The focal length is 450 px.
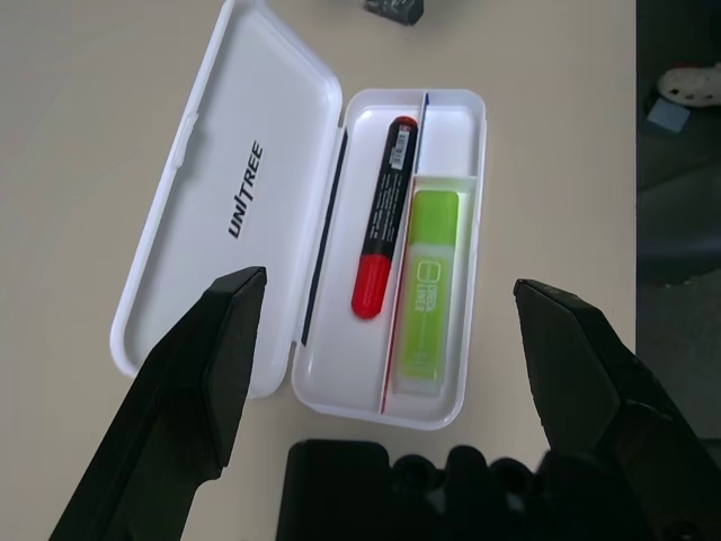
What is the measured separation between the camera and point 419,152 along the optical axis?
0.889 feet

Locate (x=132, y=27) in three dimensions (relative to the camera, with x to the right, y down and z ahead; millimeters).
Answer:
(-190, -204, 368)

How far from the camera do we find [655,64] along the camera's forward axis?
112.7cm

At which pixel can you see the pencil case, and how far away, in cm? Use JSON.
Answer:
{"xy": [203, 227], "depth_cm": 20.5}

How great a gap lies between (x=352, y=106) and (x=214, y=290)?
216 mm

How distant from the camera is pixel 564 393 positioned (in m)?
0.094

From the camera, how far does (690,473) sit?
0.066 meters

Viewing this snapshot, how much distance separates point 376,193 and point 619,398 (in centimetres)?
19.7

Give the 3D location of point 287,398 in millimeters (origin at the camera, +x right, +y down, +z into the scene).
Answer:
(-38, 66, 236)

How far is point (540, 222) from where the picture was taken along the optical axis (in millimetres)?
246

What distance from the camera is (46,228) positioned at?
1.009 ft

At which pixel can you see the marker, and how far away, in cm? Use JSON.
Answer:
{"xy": [383, 214], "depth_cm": 24.9}

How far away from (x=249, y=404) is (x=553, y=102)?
25.1 cm

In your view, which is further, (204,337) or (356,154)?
(356,154)

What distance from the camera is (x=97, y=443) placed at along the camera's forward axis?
247mm

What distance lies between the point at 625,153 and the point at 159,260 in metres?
0.250

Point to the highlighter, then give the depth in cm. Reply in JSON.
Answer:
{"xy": [429, 289], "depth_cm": 23.3}

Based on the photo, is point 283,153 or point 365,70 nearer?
point 283,153

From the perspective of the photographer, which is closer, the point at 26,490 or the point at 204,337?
the point at 204,337

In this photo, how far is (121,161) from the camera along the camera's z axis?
12.49 inches
